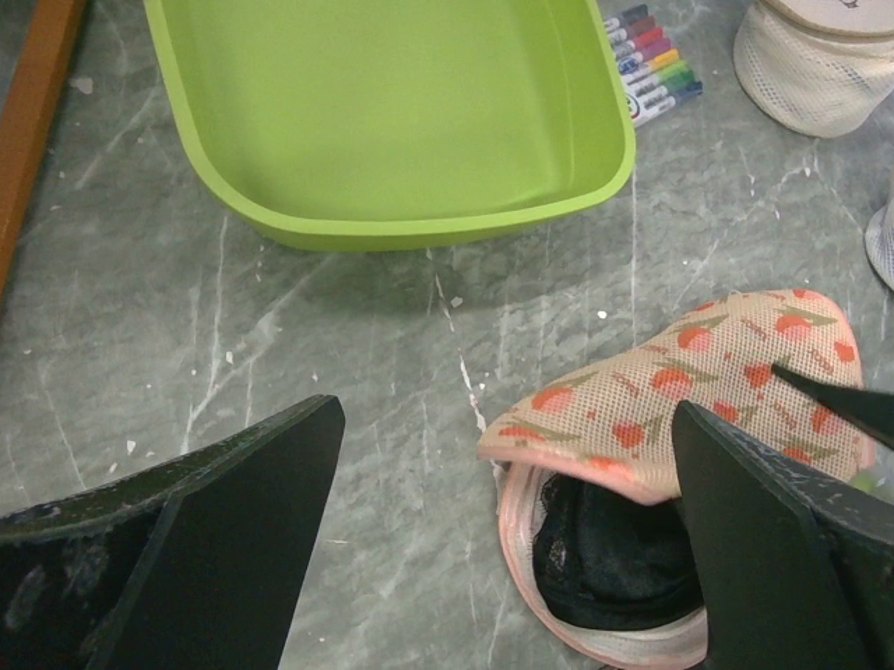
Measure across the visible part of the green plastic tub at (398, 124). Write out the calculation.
Physical size ≈ 27.0 cm
Edges: (176, 124), (630, 124)
Apparent size = 630 - 176 = 454 px
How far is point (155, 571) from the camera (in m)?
0.076
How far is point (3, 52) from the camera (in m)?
0.343
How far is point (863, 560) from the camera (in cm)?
6.4
